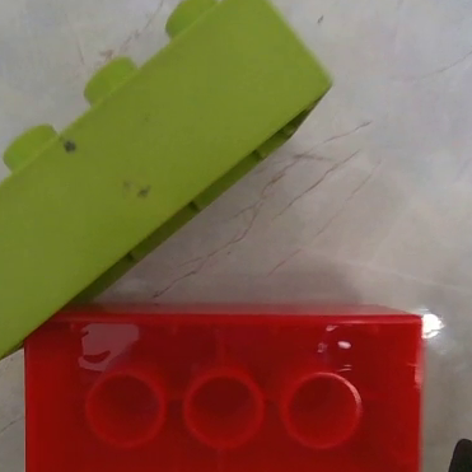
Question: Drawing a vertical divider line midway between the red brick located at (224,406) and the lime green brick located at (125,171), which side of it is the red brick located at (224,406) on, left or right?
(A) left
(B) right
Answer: B

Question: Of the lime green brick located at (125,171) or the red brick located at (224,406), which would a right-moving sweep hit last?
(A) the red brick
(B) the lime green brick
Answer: A

